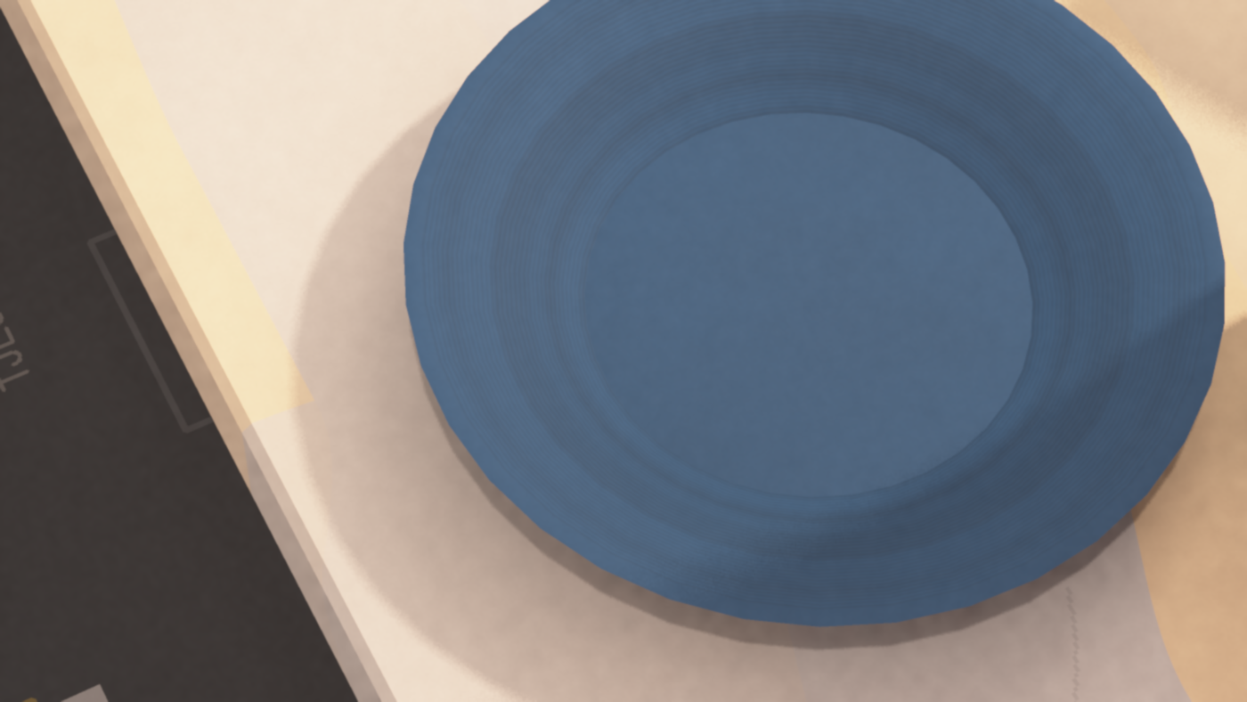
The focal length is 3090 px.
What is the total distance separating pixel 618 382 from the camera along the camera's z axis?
0.539m

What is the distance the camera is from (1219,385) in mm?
545

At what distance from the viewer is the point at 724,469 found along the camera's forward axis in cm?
53.0

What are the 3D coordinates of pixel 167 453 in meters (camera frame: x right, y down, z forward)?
(-0.198, 0.045, 1.344)

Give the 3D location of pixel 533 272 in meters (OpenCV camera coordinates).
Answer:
(-0.016, -0.014, 0.544)

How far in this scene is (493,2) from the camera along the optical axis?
58.4 centimetres

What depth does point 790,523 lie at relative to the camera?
1.708ft

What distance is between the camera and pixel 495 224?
0.544 m

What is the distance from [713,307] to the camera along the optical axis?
547 mm

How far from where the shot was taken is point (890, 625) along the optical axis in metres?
0.521

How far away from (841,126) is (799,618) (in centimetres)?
10.8

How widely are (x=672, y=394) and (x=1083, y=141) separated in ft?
0.289

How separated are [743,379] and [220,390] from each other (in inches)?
3.62

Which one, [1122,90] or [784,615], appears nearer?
[784,615]

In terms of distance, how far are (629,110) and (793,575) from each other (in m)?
0.100

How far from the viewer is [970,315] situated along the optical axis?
1.793ft

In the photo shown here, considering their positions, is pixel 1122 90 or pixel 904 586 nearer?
pixel 904 586

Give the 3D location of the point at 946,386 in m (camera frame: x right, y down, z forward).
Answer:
(0.056, 0.006, 0.539)

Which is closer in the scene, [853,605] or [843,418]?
[853,605]

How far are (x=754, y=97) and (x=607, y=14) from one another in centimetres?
3.1

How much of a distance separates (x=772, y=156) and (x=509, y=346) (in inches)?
2.59
